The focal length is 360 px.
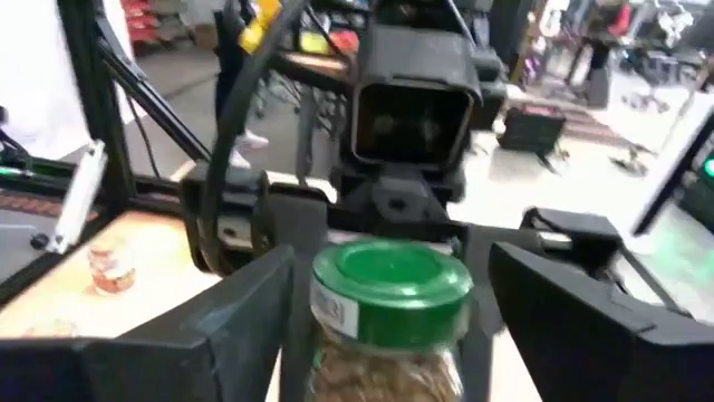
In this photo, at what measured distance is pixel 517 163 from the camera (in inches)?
134.82

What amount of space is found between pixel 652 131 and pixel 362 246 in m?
4.87

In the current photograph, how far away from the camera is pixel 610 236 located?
147 mm

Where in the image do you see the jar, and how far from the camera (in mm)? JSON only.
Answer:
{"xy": [391, 293], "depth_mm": 70}

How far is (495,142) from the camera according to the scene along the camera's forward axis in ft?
12.46

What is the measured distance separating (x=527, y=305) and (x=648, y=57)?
16.964ft

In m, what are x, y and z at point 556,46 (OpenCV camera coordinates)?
(2.224, -1.716, 3.980)

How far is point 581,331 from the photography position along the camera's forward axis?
0.07 metres

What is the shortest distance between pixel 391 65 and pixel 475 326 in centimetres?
9.7

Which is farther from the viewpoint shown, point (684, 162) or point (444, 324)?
point (684, 162)

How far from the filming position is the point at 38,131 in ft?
7.44

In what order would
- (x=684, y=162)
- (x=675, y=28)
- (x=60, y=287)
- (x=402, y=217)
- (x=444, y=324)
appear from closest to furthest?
(x=444, y=324), (x=402, y=217), (x=60, y=287), (x=684, y=162), (x=675, y=28)

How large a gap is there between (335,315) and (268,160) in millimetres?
2652

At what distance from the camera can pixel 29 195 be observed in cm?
54.5

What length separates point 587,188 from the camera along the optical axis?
3.12 m

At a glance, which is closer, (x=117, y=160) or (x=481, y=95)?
(x=481, y=95)

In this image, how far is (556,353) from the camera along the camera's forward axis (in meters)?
0.08

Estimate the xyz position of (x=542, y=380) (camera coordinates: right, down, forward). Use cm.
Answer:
(4.3, 4.1, 8.3)
